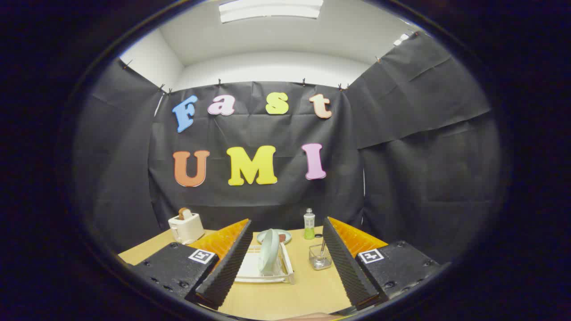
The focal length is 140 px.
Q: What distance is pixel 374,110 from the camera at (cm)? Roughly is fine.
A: approx. 82 cm
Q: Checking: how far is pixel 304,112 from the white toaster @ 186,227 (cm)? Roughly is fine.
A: approx. 118 cm
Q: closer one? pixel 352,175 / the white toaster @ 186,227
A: the white toaster @ 186,227
